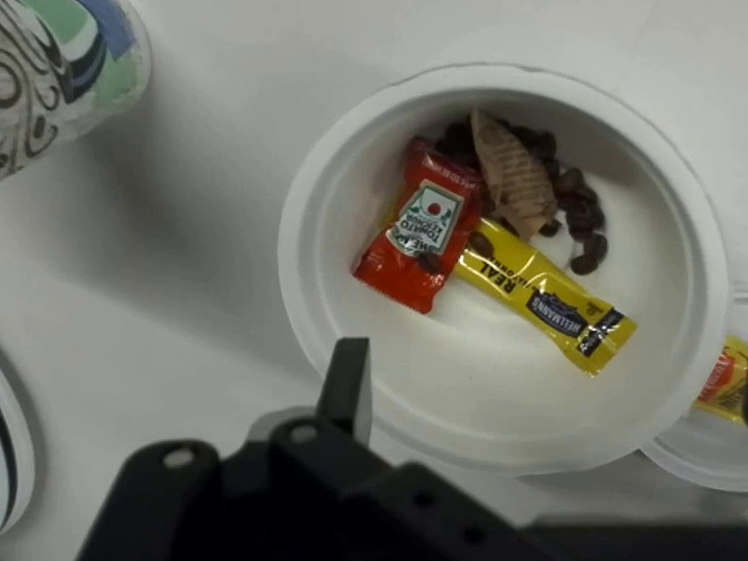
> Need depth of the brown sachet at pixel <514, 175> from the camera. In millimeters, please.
240 millimeters
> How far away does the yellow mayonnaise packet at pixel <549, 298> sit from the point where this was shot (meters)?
0.258 meters
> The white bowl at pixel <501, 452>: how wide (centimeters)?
14.4 centimeters
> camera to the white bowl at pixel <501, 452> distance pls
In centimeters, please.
25.5 centimeters
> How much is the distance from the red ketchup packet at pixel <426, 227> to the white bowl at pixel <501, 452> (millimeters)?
86 millimeters
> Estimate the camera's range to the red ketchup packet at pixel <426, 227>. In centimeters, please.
25.8 centimeters
